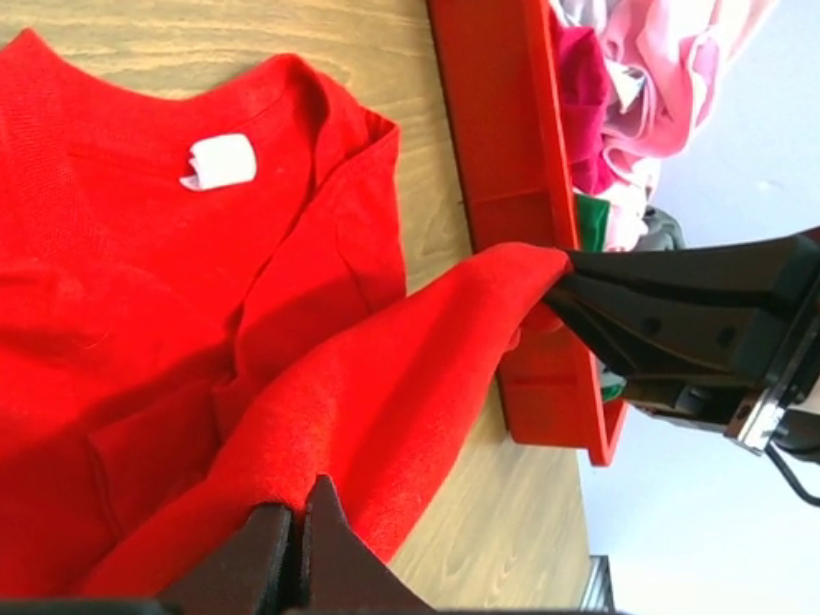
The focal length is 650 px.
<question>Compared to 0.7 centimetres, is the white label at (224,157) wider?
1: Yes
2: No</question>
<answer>1</answer>
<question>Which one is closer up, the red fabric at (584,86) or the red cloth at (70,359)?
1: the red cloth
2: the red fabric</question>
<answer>1</answer>
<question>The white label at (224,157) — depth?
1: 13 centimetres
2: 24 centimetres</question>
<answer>2</answer>
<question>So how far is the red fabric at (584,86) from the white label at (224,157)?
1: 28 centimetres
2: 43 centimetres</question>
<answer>1</answer>
